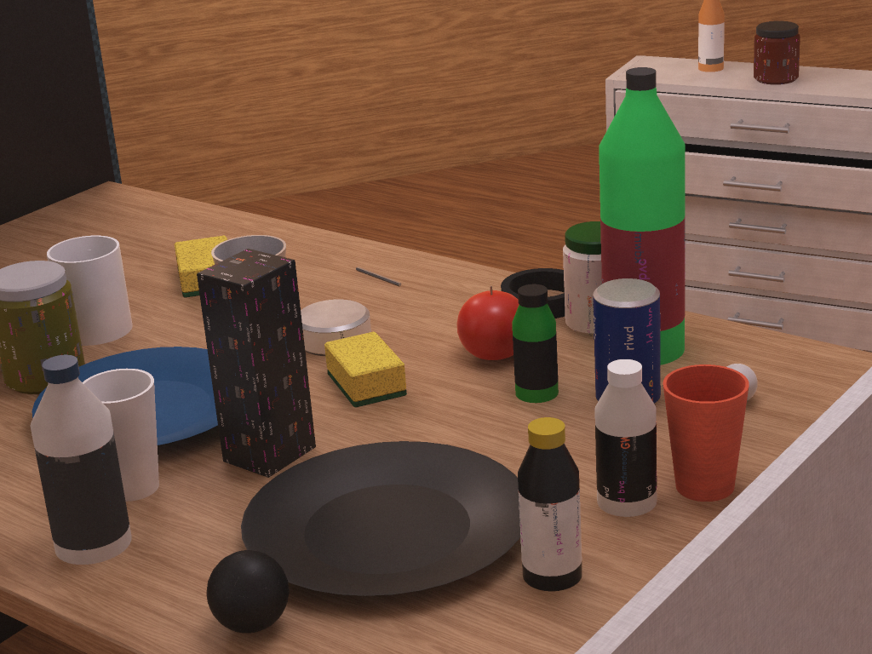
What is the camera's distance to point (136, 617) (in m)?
1.308

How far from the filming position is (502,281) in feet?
6.039

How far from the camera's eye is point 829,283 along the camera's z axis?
2.997 metres

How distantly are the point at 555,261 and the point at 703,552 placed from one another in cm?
247.4

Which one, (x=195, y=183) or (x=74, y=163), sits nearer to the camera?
(x=74, y=163)

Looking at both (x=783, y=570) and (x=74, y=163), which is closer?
(x=783, y=570)

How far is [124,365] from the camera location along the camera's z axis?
1721 millimetres

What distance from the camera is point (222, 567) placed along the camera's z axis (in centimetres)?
125.6

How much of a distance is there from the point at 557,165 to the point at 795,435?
2.706m

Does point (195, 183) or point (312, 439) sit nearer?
point (312, 439)

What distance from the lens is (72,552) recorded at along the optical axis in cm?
138.4

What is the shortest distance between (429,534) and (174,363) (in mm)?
461

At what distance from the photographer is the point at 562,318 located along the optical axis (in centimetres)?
179.2

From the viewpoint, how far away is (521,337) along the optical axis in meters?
1.583

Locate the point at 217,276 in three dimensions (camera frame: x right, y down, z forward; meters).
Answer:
(-0.202, -0.047, 1.444)

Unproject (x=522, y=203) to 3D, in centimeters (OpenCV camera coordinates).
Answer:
(21.7, -30.8, 392.1)

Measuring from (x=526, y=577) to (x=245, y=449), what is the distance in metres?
0.338
